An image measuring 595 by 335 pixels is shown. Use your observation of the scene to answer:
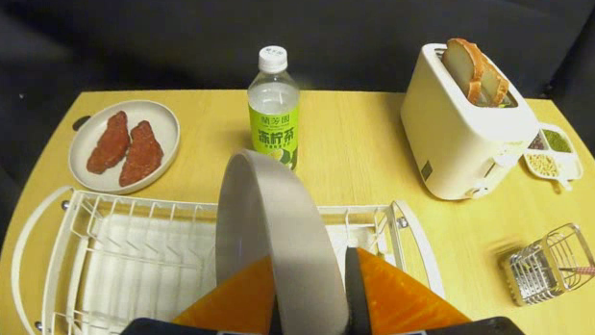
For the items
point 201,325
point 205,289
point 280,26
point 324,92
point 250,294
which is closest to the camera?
point 201,325

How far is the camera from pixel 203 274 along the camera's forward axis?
1.119ft

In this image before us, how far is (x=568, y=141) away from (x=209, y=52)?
754 mm

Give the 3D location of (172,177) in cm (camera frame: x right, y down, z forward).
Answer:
(-18.5, 2.1, 44.3)

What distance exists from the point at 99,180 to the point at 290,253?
17.04 inches

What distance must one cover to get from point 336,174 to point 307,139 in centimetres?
9.0

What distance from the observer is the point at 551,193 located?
0.409m

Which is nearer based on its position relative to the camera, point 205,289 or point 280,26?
point 205,289

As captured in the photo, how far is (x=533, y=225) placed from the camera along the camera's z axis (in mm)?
376

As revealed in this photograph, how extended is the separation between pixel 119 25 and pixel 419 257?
67.4cm

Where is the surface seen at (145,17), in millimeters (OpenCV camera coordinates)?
(-293, -304, 474)

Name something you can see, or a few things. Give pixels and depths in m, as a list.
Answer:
- dish rack (127, 262): 0.343 m

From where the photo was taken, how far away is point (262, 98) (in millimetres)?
334

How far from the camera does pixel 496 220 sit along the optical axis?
15.33 inches

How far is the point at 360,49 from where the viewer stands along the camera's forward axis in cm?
58.1

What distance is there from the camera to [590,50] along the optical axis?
0.559m

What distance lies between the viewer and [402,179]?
1.465 feet

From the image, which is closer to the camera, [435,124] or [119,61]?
[435,124]
